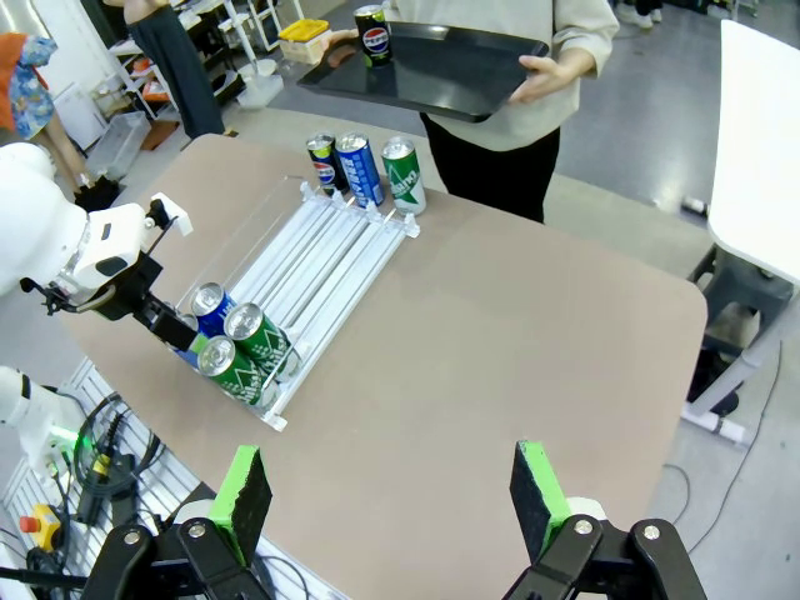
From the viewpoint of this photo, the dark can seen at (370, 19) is 23 in away.
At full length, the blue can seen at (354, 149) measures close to 5 in.
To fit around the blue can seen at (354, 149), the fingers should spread 2 in.
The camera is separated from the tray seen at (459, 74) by 23 in.
